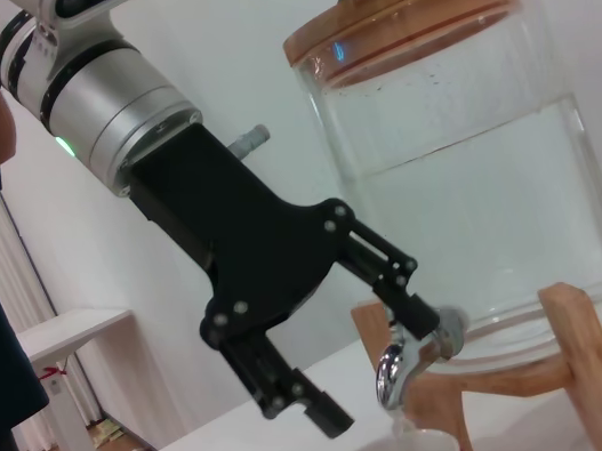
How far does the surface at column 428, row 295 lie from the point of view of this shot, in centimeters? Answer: approx. 39.9 cm
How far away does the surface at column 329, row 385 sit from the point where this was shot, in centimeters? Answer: approx. 80.7 cm
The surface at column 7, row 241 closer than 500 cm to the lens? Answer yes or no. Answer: yes
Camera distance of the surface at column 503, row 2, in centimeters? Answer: approx. 37.3 cm
